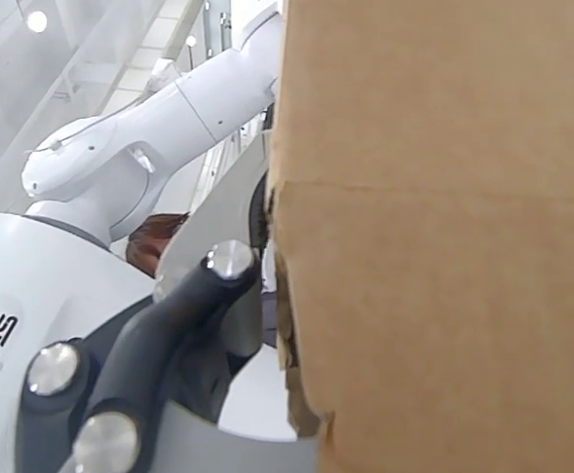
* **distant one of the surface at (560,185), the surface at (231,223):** The surface at (231,223)
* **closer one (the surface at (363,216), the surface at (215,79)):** The surface at (363,216)
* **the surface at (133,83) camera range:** 235.4 inches
